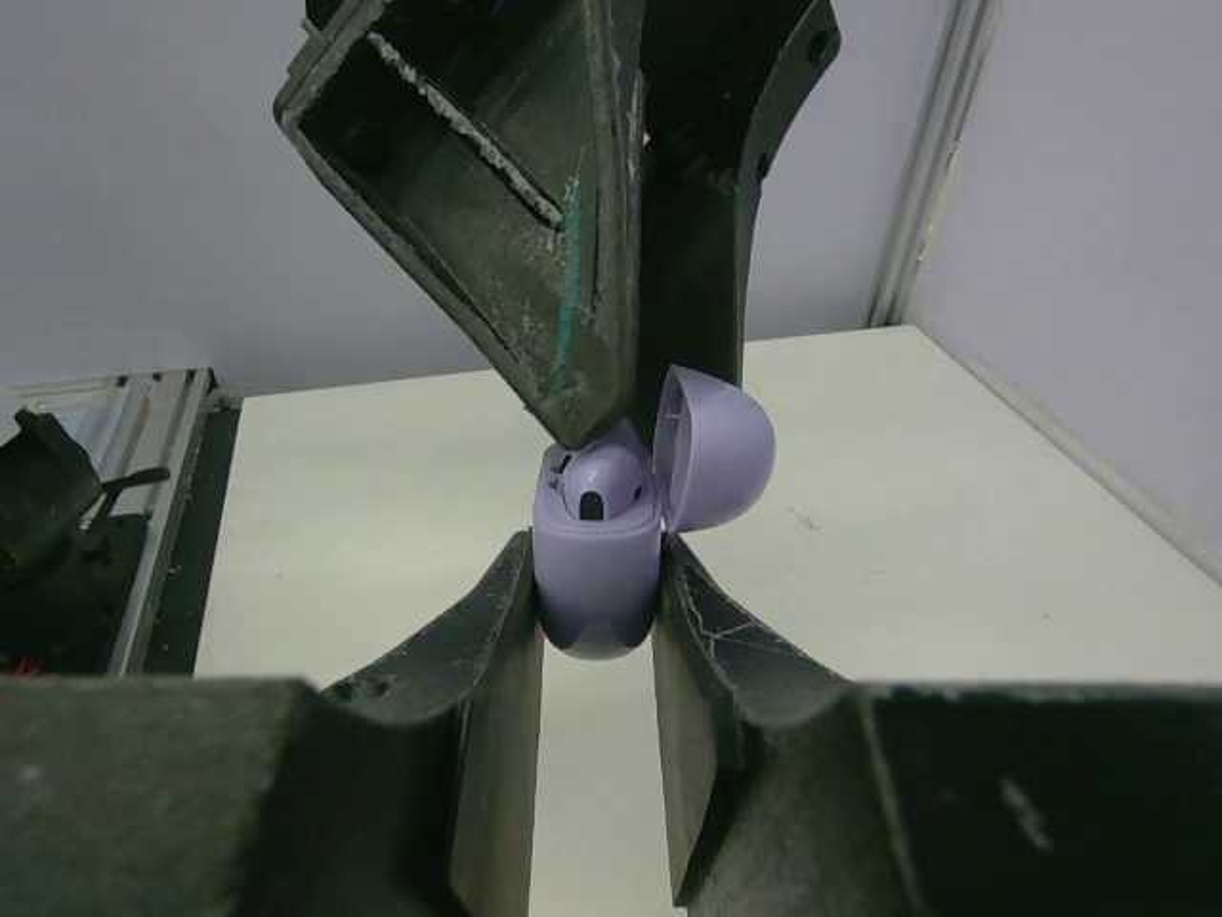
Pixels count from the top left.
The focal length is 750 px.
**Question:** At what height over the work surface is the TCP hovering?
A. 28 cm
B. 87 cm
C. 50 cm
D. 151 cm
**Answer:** A

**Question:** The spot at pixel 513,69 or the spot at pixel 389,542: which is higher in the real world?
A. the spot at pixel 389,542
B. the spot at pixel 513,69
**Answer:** B

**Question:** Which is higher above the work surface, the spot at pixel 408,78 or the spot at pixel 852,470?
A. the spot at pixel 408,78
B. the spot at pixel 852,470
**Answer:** A

